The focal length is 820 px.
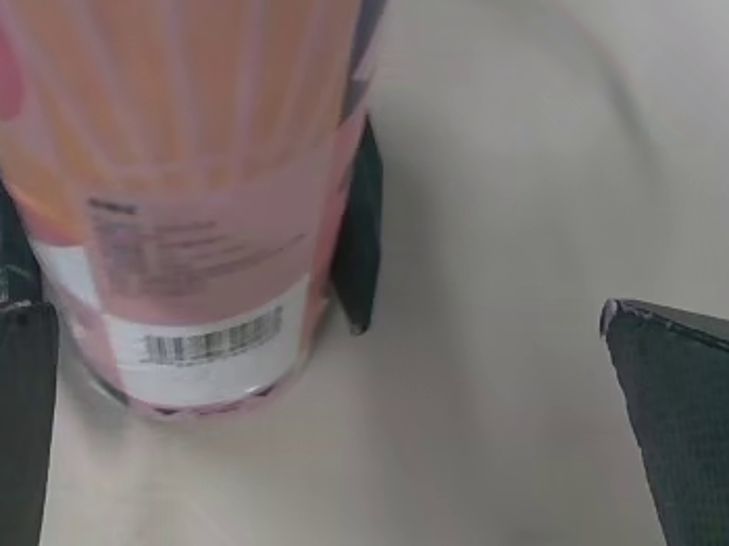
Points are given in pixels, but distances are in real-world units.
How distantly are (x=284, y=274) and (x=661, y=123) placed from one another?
148mm

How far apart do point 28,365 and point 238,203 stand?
41 millimetres

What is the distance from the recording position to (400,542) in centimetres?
16.9

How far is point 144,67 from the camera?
0.288 ft

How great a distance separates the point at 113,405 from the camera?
175mm

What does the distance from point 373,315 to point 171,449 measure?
5.6cm

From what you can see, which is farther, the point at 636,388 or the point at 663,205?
the point at 663,205

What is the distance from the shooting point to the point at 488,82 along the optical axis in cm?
24.2

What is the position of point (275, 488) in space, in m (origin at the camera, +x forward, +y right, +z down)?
(0.172, -0.019, 0.045)

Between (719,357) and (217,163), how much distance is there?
6.1 cm

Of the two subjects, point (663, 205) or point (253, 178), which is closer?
point (253, 178)

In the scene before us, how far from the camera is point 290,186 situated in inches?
4.64

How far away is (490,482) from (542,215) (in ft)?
0.24

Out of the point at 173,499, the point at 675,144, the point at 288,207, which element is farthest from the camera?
the point at 675,144

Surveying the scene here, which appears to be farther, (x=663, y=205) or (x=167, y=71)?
(x=663, y=205)

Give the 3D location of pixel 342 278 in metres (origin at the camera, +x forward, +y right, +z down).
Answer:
(0.179, -0.005, 0.001)

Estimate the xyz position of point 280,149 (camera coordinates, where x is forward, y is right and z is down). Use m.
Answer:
(0.108, -0.011, -0.017)

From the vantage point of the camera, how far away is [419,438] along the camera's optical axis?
18.1 centimetres

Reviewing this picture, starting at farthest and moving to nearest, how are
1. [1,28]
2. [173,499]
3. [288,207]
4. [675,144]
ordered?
[675,144]
[173,499]
[288,207]
[1,28]

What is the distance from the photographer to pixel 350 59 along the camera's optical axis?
0.10m

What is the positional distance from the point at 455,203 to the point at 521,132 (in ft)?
0.11

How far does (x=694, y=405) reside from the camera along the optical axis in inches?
3.53

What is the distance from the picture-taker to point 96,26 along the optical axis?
0.08m
